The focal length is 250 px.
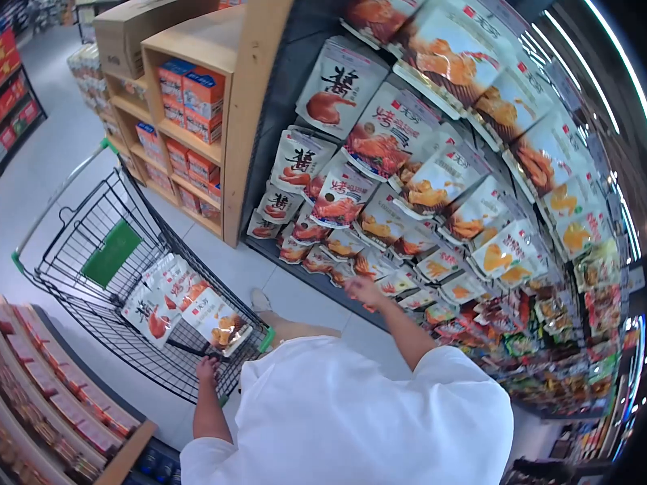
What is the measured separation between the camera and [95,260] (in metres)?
0.58

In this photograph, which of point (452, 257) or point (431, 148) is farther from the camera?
point (452, 257)

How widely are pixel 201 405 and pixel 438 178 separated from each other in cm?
82.5

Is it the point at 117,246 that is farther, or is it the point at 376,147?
the point at 117,246

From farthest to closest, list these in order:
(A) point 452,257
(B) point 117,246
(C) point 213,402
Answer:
1. (A) point 452,257
2. (B) point 117,246
3. (C) point 213,402

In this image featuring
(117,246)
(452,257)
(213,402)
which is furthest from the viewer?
(452,257)

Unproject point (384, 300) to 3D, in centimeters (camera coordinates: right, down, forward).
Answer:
(16.0, 15.0, 62.8)

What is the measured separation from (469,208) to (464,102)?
13.31 inches

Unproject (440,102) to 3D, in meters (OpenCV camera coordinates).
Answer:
(0.227, -0.263, 0.382)

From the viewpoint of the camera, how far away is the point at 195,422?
38.5 centimetres

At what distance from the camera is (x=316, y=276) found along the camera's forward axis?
4.847ft

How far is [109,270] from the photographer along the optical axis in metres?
0.66

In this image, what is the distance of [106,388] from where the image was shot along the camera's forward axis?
74.6 centimetres

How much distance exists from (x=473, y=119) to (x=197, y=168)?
97.5 centimetres

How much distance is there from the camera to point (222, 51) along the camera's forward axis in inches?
17.51

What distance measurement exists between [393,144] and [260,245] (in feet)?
3.41

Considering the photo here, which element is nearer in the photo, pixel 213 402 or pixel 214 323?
pixel 213 402

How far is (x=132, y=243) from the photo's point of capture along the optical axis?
2.418ft

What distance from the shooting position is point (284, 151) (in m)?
0.77

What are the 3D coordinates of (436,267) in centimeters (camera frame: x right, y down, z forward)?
(47.4, 10.3, 96.6)

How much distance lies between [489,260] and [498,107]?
48.3 centimetres

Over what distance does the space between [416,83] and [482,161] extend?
0.23m

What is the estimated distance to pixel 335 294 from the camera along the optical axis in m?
1.53
